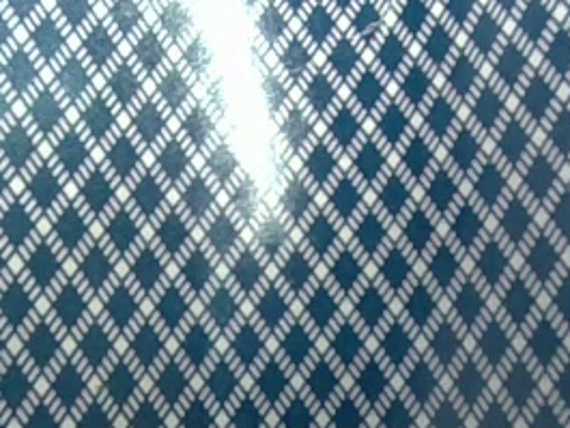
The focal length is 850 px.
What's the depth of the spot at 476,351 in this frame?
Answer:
6.0cm
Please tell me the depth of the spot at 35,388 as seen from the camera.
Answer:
6.2cm
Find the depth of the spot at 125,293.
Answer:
6.3cm
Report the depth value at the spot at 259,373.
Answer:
6.2cm
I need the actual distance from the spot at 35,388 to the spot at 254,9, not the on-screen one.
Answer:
3.4cm
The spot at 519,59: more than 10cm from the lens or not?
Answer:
No
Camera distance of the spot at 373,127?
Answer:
6.4cm
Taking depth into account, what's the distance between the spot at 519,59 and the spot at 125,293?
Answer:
3.4cm
